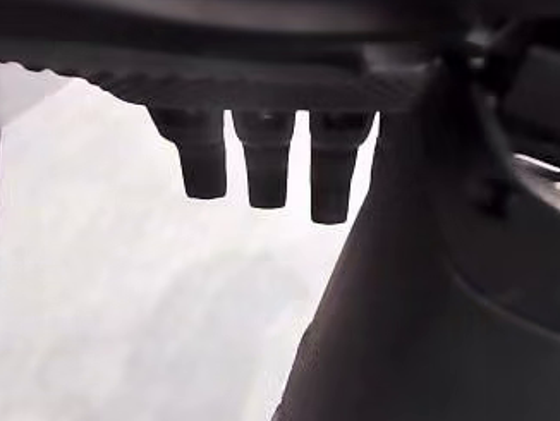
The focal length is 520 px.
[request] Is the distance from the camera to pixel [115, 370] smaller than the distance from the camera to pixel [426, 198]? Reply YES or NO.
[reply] NO.
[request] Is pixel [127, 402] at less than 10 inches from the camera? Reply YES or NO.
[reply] NO.
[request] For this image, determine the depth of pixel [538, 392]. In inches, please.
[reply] Somewhere near 2.4 inches.
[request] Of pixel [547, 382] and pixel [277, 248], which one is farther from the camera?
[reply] Pixel [277, 248] is more distant.
